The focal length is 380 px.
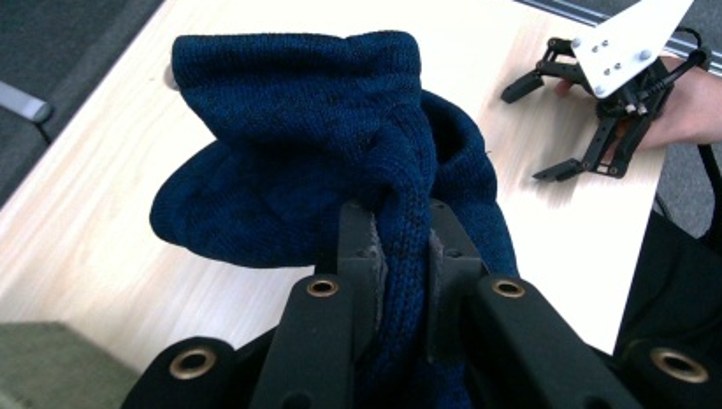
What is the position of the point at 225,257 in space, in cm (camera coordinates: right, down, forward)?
(-5.2, 2.0, 14.6)

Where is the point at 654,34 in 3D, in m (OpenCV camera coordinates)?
(0.205, -0.119, 0.265)

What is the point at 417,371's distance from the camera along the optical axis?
87 millimetres

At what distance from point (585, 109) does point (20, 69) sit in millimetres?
1779

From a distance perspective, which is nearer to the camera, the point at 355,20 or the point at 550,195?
the point at 550,195

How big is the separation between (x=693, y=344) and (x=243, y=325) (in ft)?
1.547

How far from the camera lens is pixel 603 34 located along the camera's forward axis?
11.15 inches

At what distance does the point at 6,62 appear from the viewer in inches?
53.53

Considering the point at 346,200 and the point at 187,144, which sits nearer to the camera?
the point at 346,200

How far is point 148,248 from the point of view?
0.377 metres

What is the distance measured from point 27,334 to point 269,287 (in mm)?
197

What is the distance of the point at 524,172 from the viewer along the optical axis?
1.279 feet

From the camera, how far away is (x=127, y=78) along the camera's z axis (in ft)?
1.450

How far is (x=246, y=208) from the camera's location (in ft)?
0.469

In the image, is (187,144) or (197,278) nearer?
(197,278)

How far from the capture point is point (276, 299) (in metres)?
0.358

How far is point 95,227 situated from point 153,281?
9.0 cm

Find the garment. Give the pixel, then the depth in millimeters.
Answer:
[338, 141], 103 millimeters
